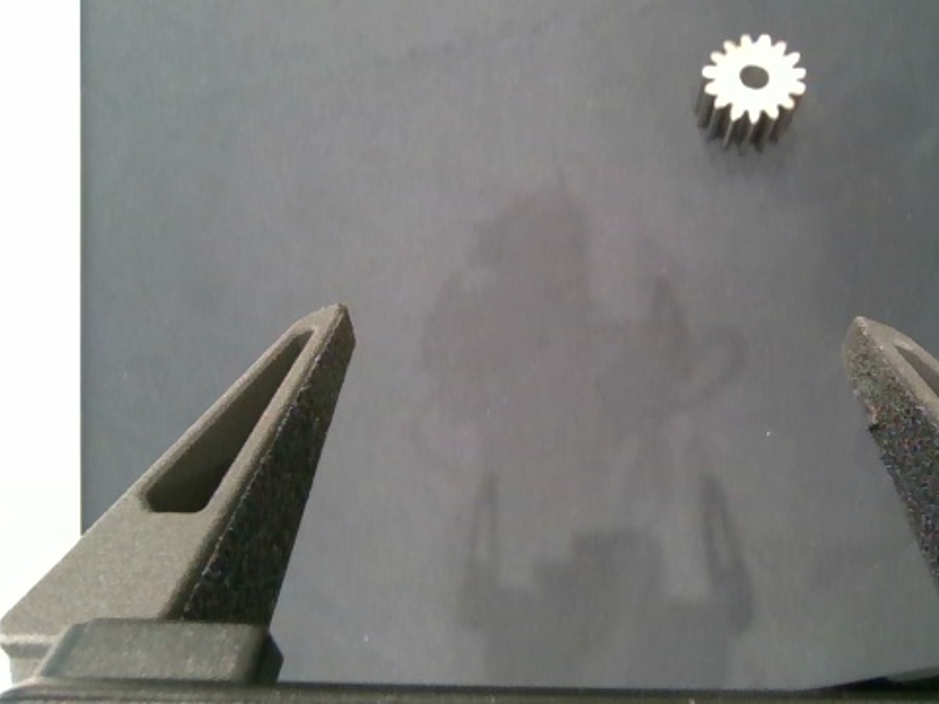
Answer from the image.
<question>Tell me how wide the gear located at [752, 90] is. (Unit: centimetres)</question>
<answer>Around 5.0 cm</answer>
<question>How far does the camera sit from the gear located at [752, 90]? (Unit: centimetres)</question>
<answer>Around 32.2 cm</answer>
